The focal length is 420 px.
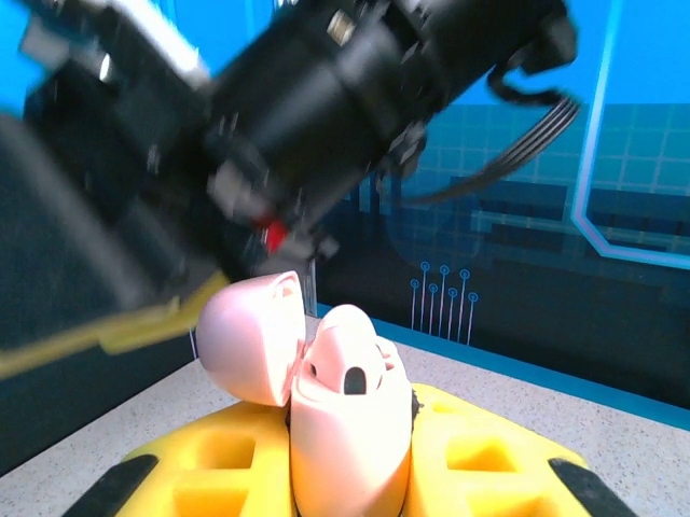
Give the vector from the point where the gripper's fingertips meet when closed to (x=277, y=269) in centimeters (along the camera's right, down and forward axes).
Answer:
(-2.2, -3.1, 3.4)

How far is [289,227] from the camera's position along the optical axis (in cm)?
11.4

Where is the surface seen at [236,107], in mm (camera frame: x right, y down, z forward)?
(-28, -39, 109)

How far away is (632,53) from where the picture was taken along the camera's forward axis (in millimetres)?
510

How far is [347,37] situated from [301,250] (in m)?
0.06

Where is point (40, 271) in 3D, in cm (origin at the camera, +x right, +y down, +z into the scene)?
(-6.4, 0.3, 8.7)

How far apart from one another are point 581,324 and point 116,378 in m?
0.70

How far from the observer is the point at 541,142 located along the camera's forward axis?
12.4 centimetres

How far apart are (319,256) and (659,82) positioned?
0.56m

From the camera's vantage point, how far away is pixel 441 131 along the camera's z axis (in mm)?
669

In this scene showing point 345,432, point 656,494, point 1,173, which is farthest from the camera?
point 656,494

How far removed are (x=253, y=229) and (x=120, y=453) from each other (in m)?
0.55

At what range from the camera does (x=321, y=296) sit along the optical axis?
0.93 meters

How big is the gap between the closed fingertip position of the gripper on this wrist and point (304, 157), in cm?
6.6

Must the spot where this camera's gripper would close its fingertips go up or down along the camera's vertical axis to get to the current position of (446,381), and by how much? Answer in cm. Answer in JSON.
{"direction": "down", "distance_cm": 15.8}

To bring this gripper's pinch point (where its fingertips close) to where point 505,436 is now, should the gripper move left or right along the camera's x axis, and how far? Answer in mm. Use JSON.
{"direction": "right", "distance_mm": 26}

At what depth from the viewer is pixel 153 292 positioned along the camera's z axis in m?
0.09

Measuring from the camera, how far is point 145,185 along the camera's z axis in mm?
93

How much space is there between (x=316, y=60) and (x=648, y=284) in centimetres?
63.6

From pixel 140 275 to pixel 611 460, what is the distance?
0.60m

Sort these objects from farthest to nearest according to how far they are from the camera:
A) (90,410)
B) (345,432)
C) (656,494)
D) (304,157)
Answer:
1. (90,410)
2. (656,494)
3. (304,157)
4. (345,432)

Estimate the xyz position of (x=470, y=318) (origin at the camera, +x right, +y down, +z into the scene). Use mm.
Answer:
(222, 107, 740)

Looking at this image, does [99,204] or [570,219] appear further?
[570,219]

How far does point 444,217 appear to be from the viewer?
0.71m

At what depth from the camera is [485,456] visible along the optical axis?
0.07 metres

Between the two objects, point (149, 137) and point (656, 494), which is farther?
point (656, 494)

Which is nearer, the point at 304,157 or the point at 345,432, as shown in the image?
the point at 345,432
